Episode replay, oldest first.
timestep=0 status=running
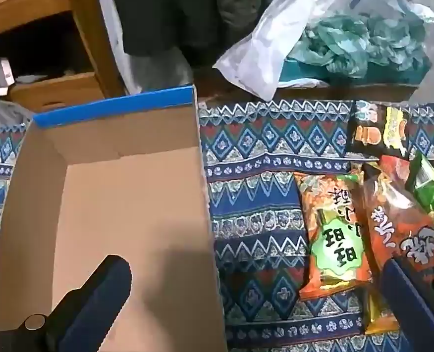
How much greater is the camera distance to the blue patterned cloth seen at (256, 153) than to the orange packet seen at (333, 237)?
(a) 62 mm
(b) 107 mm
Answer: b
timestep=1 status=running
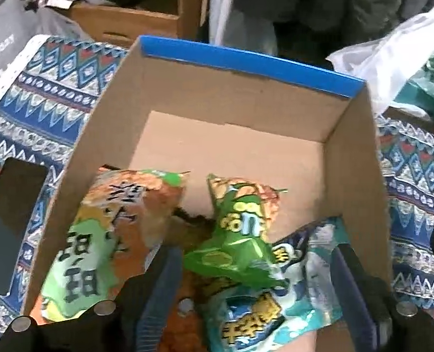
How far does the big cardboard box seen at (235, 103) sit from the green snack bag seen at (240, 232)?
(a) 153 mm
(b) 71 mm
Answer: a
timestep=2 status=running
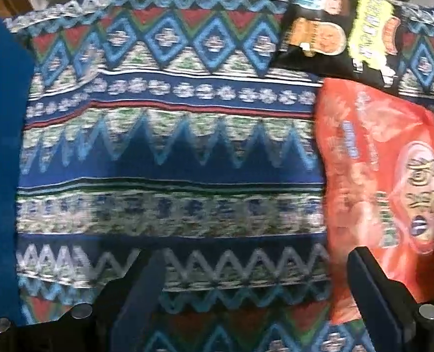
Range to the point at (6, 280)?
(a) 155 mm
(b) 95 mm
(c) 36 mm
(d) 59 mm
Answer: a
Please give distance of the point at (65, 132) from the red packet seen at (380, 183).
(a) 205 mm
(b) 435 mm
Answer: a
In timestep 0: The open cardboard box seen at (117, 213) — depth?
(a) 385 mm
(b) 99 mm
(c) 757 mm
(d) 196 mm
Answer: a
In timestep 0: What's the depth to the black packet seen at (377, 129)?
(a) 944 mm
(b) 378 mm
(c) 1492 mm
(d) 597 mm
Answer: b
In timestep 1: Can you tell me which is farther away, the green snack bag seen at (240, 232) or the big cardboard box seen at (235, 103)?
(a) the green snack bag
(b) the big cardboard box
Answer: b
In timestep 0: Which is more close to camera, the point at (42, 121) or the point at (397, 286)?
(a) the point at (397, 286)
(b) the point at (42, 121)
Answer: a
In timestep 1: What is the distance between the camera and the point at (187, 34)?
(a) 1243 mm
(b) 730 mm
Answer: b
